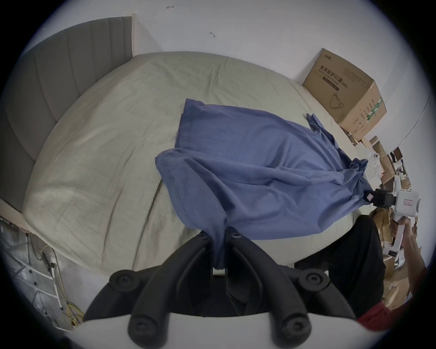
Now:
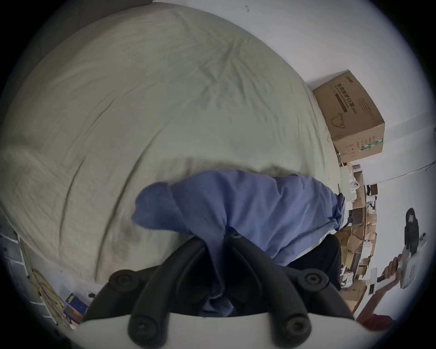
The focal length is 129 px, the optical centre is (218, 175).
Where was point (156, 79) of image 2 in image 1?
[159, 127]
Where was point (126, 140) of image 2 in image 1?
[149, 173]
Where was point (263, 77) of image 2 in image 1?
[245, 94]
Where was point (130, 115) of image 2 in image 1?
[148, 157]
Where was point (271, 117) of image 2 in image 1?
[259, 126]
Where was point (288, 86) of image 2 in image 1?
[272, 92]
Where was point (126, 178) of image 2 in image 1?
[153, 197]
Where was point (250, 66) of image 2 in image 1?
[231, 89]
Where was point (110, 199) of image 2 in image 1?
[144, 212]
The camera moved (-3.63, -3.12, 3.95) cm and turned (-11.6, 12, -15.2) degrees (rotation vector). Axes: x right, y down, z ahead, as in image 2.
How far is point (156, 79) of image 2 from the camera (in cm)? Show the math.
In image 1: (159, 127)
Lens distortion: too large to triangulate
Depth ≈ 12.9 cm
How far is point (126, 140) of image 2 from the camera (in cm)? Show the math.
In image 1: (149, 173)
Lens distortion: too large to triangulate
Depth ≈ 10.3 cm
